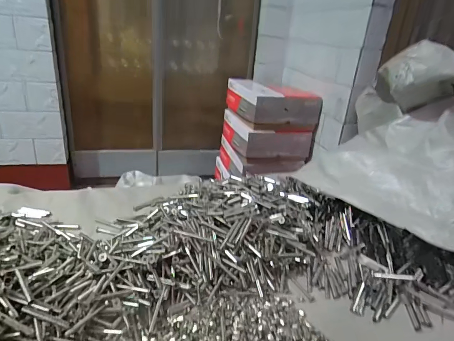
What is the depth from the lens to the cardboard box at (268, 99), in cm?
149.1
